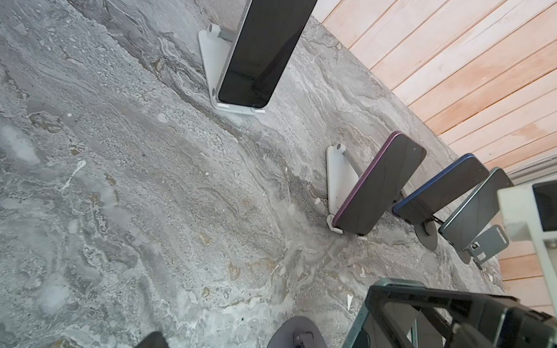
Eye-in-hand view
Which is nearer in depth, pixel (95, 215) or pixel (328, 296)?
pixel (95, 215)
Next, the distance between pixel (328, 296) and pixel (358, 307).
roughly 5.5 centimetres
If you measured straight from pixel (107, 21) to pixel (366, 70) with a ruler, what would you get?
roughly 49.5 centimetres
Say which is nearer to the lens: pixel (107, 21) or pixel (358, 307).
pixel (107, 21)
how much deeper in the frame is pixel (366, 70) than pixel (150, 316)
roughly 38.7 centimetres
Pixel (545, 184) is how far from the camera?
roughly 16.6 centimetres
